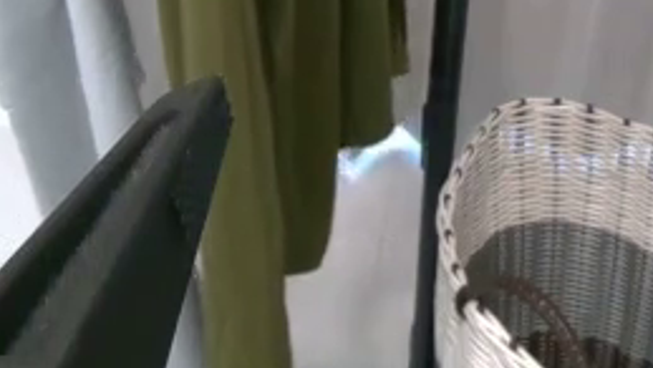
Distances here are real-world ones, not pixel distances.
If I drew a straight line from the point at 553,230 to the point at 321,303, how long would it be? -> 408 mm.
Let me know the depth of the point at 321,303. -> 1183 mm.
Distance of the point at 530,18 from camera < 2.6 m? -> Yes.
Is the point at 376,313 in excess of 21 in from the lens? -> Yes.
